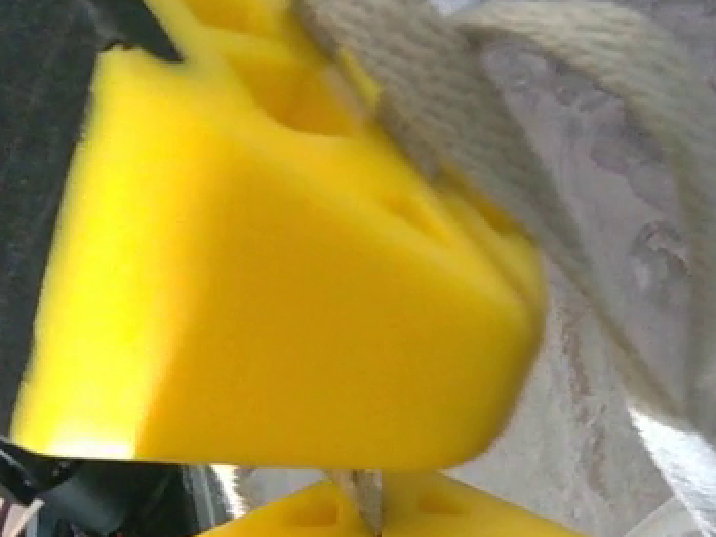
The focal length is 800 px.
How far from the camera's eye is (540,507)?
0.365 meters

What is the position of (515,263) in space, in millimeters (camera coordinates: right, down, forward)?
(13, -1, 67)

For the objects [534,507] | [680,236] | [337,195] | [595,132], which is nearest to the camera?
[337,195]

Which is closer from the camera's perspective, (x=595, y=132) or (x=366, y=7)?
(x=366, y=7)

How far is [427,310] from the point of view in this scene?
6.1 cm

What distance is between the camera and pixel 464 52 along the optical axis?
7.0cm

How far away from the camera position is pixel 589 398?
0.389 metres

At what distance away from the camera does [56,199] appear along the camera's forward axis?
0.062 metres

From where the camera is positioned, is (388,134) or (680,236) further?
(680,236)

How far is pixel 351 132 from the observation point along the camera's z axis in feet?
0.222

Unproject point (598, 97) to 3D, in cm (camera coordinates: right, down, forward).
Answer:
(16.6, -11.9, 54.6)

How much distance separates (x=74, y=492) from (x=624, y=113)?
40.2 centimetres

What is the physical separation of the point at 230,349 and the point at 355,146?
19 mm

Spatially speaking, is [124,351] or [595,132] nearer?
[124,351]

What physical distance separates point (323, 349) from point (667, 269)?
15.45 inches

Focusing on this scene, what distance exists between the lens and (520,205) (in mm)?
70

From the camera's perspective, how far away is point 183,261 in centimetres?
5.8

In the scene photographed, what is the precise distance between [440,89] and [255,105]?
18 millimetres

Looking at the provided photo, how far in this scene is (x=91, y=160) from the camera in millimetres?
59

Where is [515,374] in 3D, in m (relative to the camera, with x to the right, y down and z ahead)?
(0.013, 0.008, 0.064)

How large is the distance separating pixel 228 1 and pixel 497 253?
35mm

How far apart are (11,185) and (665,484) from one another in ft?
1.096

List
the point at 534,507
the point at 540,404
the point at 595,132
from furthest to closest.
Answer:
the point at 595,132 > the point at 540,404 > the point at 534,507
